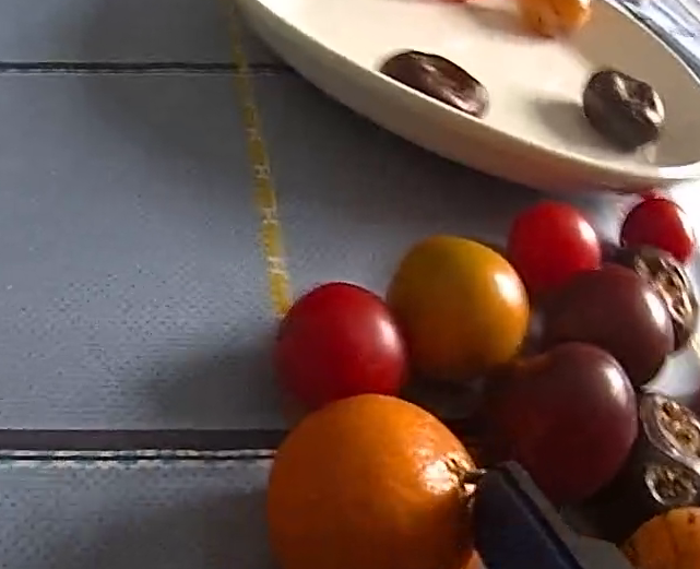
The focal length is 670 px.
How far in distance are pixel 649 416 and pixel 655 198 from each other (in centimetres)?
10.1

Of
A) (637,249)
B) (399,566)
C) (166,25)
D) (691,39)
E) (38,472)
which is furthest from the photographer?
(691,39)

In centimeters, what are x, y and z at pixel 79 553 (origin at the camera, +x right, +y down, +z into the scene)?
(-5.4, 5.7, 12.4)

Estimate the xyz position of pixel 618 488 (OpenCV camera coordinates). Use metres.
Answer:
(0.073, 0.052, 0.161)

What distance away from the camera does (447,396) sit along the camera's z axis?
17.9 centimetres

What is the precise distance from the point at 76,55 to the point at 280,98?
8.5 cm

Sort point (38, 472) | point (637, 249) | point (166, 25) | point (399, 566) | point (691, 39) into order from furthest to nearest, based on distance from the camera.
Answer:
point (691, 39)
point (166, 25)
point (637, 249)
point (38, 472)
point (399, 566)

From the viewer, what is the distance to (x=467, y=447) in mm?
170

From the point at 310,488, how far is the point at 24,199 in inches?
5.15

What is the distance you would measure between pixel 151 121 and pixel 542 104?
179 mm

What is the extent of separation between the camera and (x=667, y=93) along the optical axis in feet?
1.069

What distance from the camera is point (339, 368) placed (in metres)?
0.150

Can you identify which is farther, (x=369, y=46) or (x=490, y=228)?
(x=369, y=46)

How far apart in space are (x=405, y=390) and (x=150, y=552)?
0.078 meters

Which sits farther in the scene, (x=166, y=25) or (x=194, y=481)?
(x=166, y=25)

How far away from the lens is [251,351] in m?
0.172

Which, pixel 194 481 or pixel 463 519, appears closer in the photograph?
pixel 463 519

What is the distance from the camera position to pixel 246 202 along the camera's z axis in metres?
0.209

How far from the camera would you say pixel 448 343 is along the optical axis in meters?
0.163

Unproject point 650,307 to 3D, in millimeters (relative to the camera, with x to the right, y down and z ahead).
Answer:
(87, 6, 179)

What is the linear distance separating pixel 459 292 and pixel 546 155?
0.238ft

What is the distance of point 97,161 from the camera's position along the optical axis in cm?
20.4

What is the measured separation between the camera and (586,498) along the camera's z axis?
0.506ft
